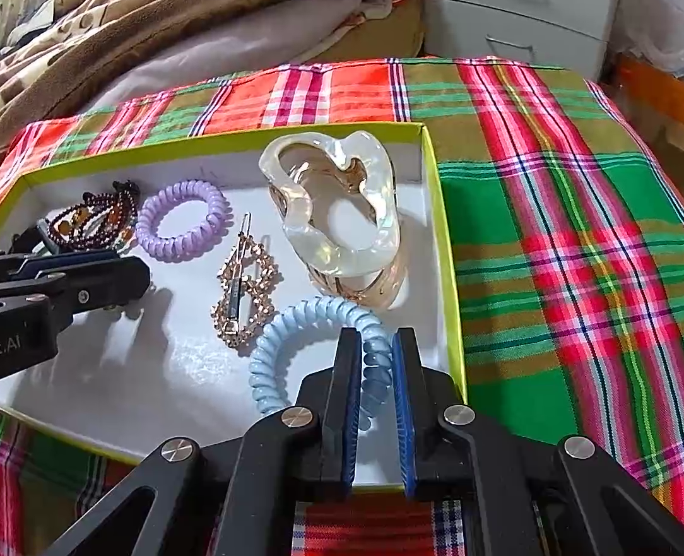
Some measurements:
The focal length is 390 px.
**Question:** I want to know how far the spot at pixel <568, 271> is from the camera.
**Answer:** 14.8 cm or so.

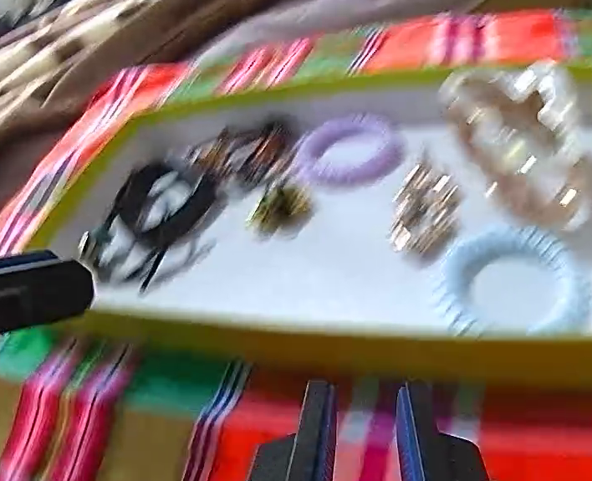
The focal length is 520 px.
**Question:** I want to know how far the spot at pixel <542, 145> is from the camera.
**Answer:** 16.5 cm or so.

